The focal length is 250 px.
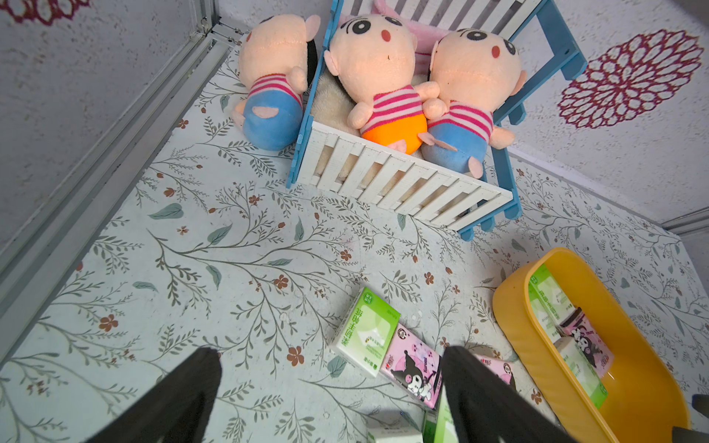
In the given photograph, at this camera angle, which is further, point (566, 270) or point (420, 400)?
point (566, 270)

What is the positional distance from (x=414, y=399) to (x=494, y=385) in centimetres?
25.8

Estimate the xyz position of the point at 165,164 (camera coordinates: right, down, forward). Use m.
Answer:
(-0.210, -0.064, 0.305)

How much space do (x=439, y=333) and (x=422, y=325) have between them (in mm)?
25

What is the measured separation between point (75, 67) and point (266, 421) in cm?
40.6

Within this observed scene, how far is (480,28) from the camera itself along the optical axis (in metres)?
0.394

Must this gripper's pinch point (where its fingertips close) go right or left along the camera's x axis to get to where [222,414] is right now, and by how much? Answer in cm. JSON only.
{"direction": "left", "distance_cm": 10.5}

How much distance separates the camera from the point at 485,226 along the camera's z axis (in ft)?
1.217

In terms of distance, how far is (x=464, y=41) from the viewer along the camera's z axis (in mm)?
305

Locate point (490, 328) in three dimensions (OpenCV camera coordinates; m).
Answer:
(0.213, 0.141, 0.344)

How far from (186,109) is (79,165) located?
14.2 centimetres

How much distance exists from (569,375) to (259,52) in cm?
52.3

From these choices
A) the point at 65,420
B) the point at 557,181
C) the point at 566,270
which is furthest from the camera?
the point at 557,181

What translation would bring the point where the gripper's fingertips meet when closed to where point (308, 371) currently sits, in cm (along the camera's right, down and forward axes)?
(-3.0, 10.0, 16.7)

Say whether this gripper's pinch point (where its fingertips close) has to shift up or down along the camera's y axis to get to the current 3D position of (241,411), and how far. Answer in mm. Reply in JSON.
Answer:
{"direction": "down", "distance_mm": 118}

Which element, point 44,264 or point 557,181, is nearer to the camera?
point 44,264

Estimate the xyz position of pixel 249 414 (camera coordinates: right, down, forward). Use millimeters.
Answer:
(-82, 172, 234)

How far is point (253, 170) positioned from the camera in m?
0.334

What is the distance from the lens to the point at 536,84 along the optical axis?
0.328 metres

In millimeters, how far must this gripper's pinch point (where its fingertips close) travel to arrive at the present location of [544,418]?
61

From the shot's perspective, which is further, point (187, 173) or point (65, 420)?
point (187, 173)

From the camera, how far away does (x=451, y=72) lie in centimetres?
31.4

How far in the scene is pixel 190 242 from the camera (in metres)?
0.278

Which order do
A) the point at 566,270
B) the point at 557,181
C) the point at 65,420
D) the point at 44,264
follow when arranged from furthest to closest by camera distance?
the point at 557,181 → the point at 566,270 → the point at 44,264 → the point at 65,420

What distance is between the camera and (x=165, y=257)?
0.871 feet

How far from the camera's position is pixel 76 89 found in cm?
28.3

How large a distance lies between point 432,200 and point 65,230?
426 millimetres
